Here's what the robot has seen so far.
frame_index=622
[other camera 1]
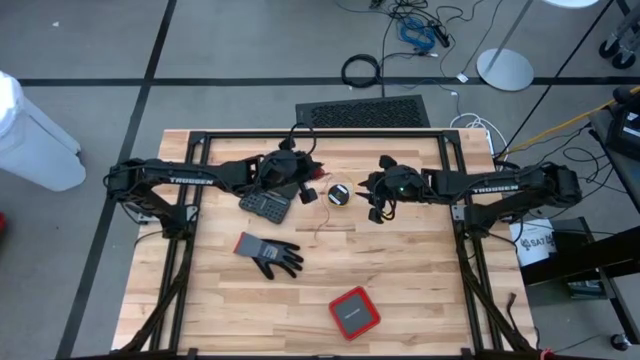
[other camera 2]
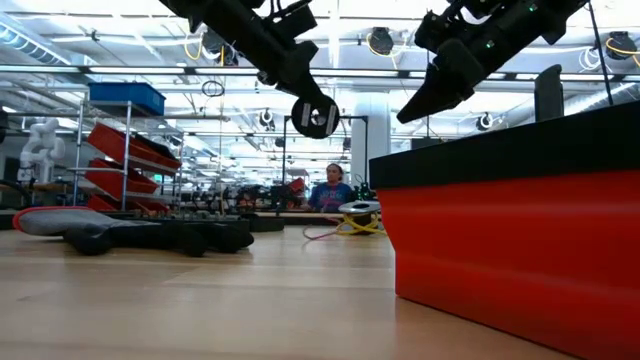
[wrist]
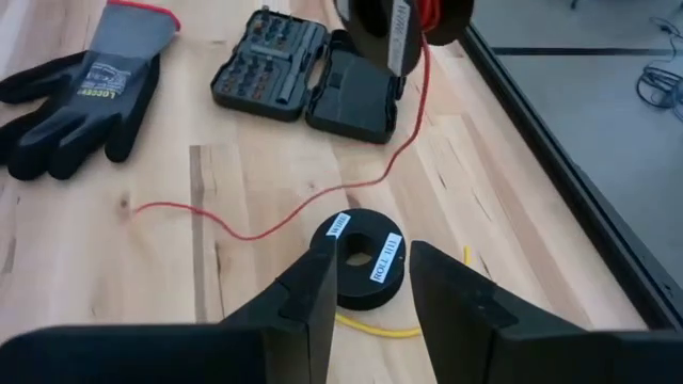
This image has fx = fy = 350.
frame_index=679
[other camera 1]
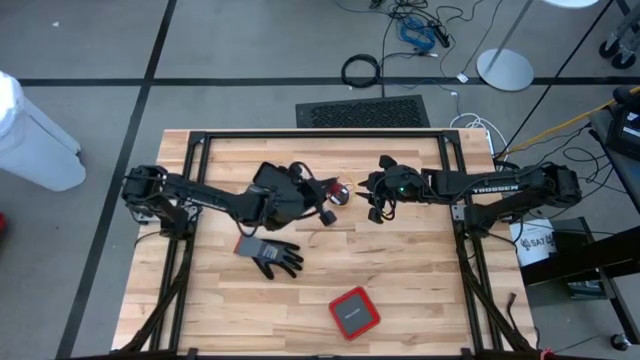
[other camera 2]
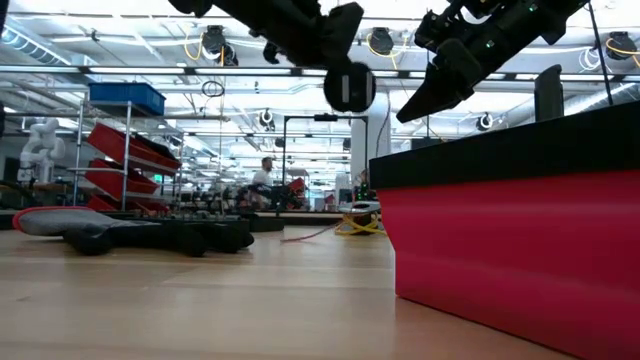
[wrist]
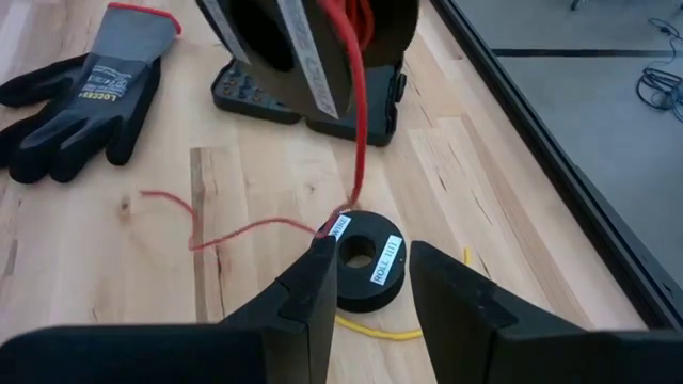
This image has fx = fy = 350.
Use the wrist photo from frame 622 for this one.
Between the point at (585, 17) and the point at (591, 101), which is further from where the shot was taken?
the point at (585, 17)
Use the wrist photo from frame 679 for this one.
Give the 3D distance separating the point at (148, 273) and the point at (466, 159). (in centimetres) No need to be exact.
31 centimeters
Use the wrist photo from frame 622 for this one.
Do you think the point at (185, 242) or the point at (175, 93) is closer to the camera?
the point at (185, 242)
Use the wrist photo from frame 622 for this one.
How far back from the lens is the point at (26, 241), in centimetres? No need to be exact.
25 centimeters
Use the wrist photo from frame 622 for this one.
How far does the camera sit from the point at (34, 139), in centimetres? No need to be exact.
27 centimeters
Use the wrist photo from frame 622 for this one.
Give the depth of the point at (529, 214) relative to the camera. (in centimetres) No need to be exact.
34 centimeters
